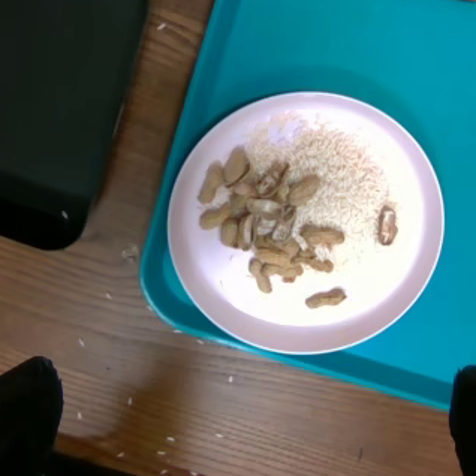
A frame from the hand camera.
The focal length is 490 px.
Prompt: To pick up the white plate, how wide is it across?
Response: 7.4 in

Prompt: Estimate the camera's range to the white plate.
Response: 14.3 in

